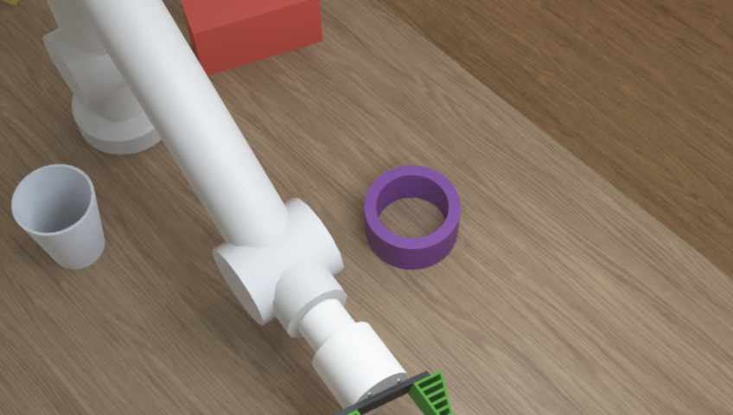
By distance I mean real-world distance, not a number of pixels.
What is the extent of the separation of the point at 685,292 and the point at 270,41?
21.40 inches

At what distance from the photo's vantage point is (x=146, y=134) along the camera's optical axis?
1198mm

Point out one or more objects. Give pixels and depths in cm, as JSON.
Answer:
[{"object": "cup", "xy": [59, 209], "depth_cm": 114.8}]

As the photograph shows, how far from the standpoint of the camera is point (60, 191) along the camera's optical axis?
1128 mm

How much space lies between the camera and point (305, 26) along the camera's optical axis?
126.0cm

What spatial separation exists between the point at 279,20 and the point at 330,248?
13.31 inches

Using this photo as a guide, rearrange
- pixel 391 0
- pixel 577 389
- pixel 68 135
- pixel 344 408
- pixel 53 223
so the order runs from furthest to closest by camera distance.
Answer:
pixel 391 0 > pixel 68 135 > pixel 53 223 > pixel 577 389 > pixel 344 408

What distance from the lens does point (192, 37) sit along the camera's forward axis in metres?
1.238

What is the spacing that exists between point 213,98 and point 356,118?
0.288m

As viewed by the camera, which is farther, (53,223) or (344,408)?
(53,223)

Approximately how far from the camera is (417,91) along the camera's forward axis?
125.6 centimetres

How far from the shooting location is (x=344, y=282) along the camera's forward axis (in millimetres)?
1136

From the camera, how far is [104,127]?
1.197 metres

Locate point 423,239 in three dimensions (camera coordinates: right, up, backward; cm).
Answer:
(5.8, -3.3, -110.5)

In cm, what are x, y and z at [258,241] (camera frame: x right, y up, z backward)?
(-10.0, -3.2, -100.4)

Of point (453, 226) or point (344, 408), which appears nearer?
point (344, 408)

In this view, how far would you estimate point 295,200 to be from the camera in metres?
1.041

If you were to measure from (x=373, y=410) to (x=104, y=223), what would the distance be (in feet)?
1.271
